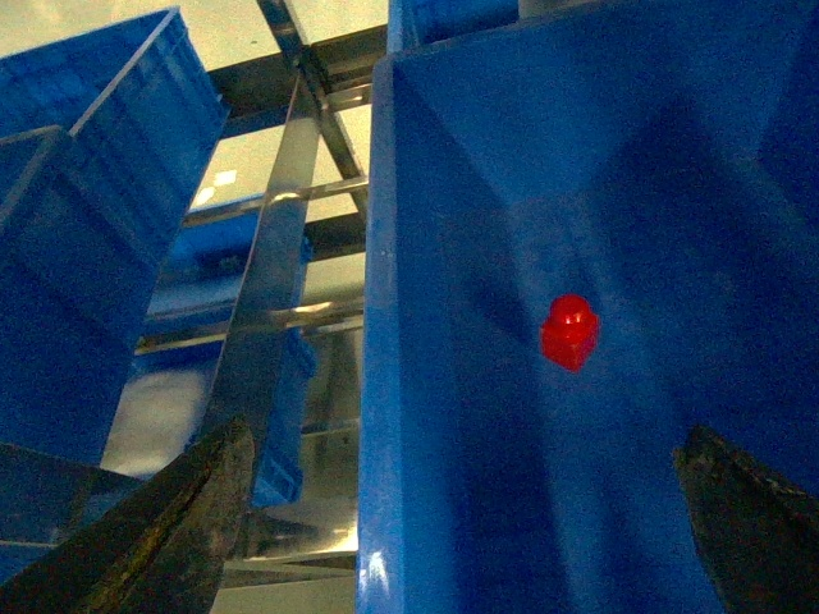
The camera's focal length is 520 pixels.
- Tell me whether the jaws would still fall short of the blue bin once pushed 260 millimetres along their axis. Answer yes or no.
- no
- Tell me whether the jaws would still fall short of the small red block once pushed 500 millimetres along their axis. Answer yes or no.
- no
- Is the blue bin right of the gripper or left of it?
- Left, judging by the image.
